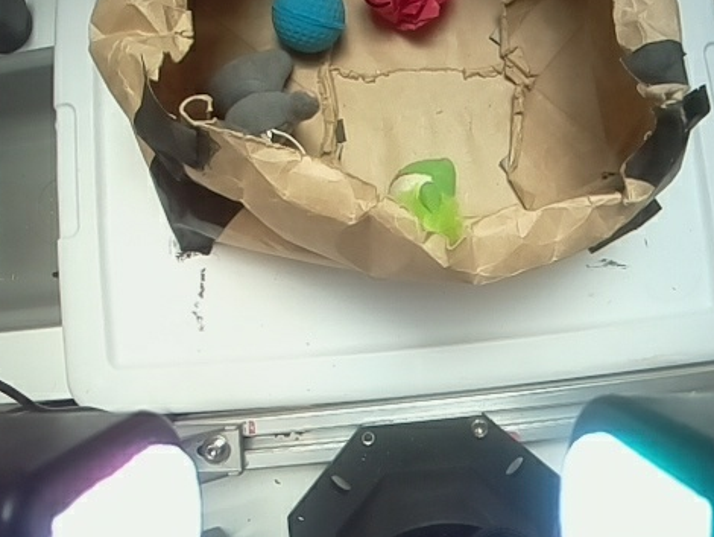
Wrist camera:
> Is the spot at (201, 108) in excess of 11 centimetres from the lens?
yes
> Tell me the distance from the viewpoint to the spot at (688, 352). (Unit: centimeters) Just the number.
28.8
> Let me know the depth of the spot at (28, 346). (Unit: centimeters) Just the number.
33.2
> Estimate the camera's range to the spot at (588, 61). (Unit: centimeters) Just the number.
28.4
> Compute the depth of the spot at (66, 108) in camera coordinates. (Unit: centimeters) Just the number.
31.0
